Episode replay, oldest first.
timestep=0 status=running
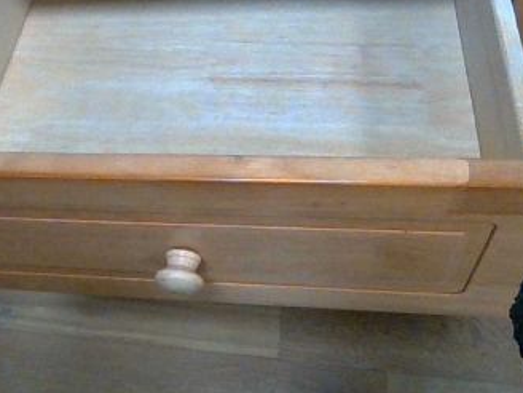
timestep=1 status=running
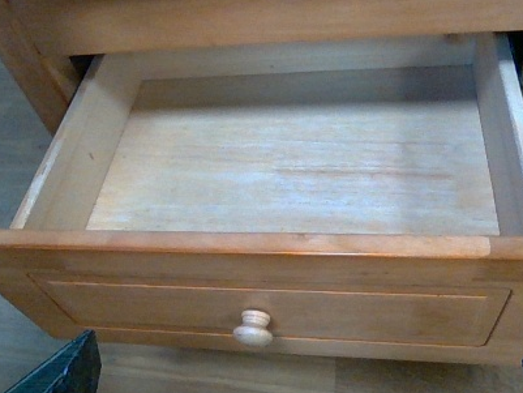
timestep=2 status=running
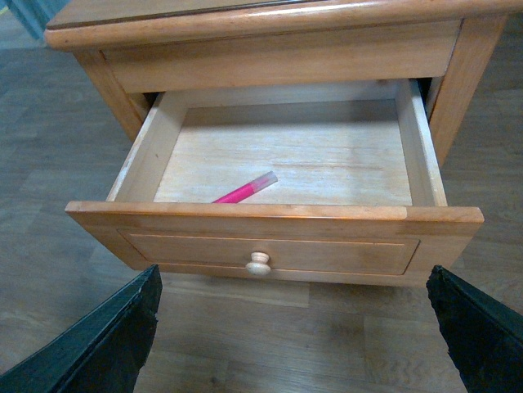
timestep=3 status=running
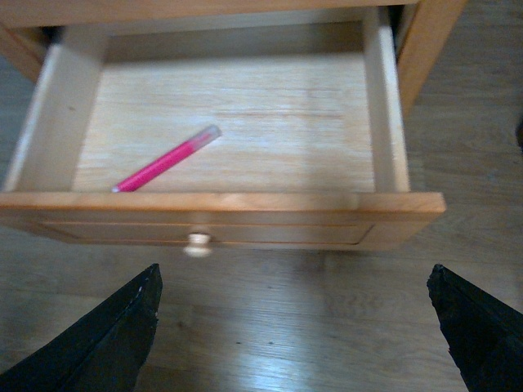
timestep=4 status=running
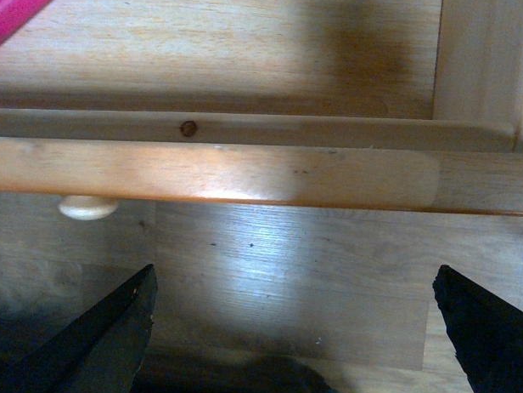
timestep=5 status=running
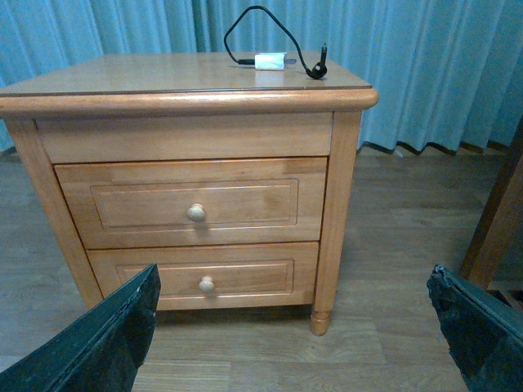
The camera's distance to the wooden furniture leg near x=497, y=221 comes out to 24 in.
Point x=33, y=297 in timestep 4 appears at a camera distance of 22 in.
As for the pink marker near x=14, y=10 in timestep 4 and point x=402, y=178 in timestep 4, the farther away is the pink marker near x=14, y=10 in timestep 4.
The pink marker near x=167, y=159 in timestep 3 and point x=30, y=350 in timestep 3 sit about 21 in from each other.
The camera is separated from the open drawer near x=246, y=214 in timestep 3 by 9 in.
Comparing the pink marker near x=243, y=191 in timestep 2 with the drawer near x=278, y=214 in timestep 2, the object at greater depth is the pink marker.
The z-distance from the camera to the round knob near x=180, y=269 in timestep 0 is 13 in.
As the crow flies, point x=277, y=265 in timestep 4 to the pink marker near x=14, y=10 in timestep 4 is 16 in.
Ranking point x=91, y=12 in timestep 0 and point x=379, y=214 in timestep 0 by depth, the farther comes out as point x=91, y=12 in timestep 0.
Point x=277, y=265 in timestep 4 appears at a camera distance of 20 in.
